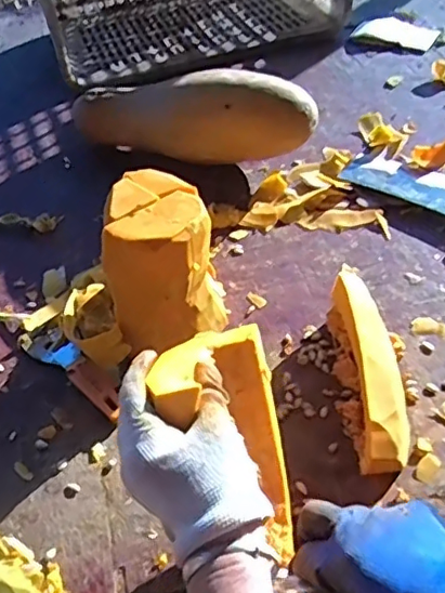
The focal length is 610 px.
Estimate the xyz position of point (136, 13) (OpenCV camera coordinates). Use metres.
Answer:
(-0.176, -0.584, 1.204)

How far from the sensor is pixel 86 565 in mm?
506

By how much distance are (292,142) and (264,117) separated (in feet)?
0.160

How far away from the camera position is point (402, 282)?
2.261ft

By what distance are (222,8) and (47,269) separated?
763 millimetres

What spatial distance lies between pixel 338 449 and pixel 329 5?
870 mm

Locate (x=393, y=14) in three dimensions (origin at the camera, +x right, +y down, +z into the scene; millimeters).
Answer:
(315, -519, 1105)

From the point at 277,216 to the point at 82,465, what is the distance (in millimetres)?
379

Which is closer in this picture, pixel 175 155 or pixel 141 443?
pixel 141 443

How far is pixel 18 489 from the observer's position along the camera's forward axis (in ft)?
1.798

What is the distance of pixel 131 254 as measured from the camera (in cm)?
52.4

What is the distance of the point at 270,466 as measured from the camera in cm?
50.4

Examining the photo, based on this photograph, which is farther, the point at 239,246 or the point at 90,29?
the point at 90,29

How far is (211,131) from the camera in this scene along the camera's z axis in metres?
0.801

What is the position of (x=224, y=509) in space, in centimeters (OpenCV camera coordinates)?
(0.1, 12.3, 36.9)

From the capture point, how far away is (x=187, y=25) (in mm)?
1153

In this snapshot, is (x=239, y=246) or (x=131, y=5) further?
(x=131, y=5)

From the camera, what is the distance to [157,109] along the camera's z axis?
2.672 ft

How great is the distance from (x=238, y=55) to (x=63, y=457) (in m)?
0.791

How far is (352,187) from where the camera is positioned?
2.590 ft

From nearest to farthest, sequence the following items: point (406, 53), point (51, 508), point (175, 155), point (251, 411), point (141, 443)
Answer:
point (141, 443) < point (251, 411) < point (51, 508) < point (175, 155) < point (406, 53)

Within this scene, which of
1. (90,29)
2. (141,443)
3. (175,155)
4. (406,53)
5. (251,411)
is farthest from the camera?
(90,29)

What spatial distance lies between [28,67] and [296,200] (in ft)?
2.079
